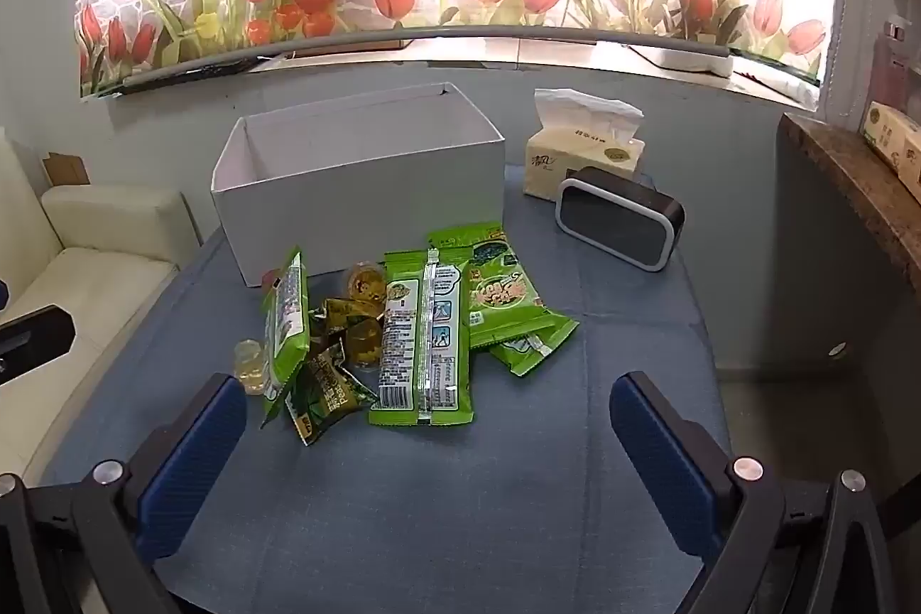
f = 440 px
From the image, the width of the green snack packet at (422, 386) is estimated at 6.7 cm.
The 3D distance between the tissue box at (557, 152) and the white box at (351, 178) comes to 24.3 cm.
